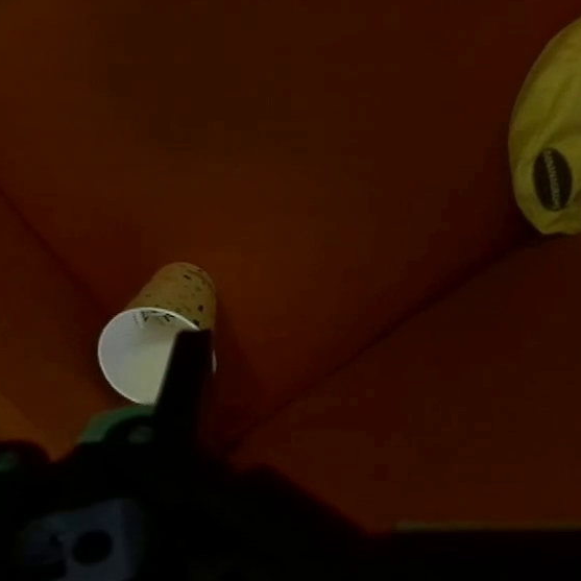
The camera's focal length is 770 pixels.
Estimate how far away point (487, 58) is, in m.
0.621
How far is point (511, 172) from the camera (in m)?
0.634
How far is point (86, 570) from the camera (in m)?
0.114
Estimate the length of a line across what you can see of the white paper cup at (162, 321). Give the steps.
Physical size ≈ 12.0 cm
Edges: (113, 385), (202, 270)
Apparent size = √((202 − 113)² + (385 − 270)²) = 145 px
